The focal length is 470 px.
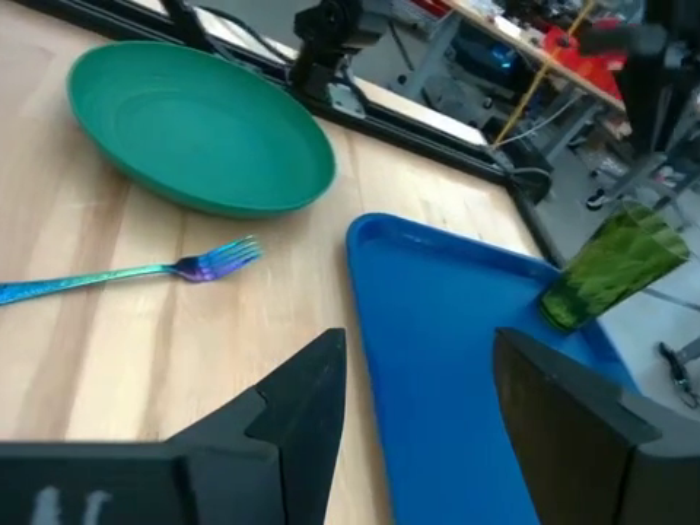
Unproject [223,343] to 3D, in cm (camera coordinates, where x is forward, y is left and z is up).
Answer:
(33.6, 8.8, -5.7)

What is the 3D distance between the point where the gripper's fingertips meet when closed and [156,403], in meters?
0.23

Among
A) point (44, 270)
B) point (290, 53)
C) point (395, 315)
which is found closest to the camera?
point (44, 270)

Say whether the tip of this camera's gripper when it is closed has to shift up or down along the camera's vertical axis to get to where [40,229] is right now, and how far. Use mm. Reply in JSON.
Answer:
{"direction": "up", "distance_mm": 41}

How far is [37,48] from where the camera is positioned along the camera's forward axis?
1.491 ft

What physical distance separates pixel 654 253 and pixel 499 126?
2.94 m

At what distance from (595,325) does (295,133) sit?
419 millimetres

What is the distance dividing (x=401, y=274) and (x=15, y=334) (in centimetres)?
31.9

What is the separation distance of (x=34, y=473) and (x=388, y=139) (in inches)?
25.87

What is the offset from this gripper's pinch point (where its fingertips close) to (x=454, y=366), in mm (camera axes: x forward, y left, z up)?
(318, -80, -76)

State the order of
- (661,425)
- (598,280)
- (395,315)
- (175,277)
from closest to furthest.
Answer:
(661,425), (175,277), (395,315), (598,280)

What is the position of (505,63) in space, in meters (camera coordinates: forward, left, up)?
(3.139, -1.049, 1.344)

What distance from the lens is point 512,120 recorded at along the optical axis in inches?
120.88

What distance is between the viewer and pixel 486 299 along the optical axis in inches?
20.56

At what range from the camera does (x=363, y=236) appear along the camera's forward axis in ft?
1.59

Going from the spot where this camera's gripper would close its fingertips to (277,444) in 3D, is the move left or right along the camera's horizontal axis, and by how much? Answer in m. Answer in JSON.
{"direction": "left", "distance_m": 0.025}

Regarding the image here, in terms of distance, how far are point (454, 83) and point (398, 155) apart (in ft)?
9.05

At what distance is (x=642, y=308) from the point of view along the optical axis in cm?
264.5

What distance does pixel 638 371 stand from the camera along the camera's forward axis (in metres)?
2.18

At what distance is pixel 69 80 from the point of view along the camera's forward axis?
384mm

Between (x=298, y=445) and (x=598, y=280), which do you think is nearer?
(x=298, y=445)

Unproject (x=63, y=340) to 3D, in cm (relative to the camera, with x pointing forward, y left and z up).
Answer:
(28.8, 17.0, -4.6)

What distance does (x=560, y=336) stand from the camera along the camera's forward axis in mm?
543

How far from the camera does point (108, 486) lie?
3.7 cm

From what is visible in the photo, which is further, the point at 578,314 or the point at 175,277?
the point at 578,314

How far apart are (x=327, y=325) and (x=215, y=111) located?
270 mm

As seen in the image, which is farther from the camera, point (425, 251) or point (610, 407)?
point (425, 251)
